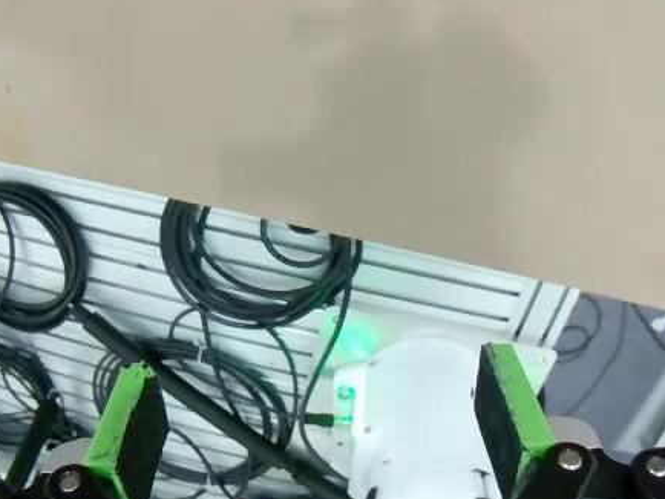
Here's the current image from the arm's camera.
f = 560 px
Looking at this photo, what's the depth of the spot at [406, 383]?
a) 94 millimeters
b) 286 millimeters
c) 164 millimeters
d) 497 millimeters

d

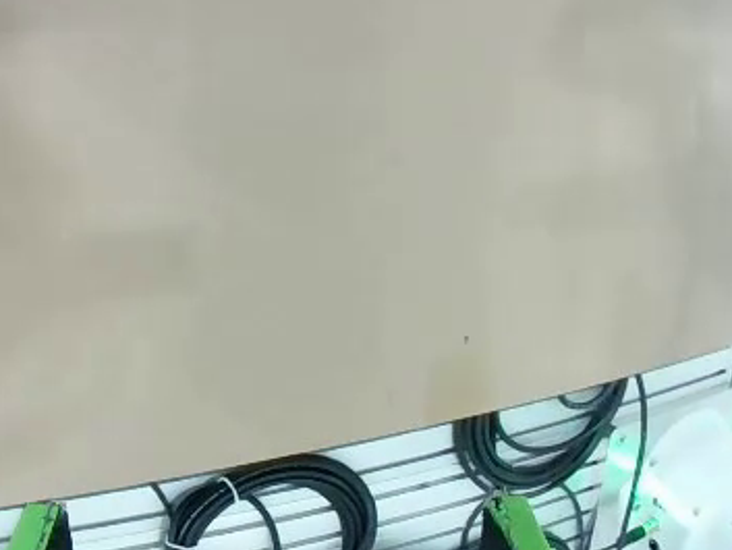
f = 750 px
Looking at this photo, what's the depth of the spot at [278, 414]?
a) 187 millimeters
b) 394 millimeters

b

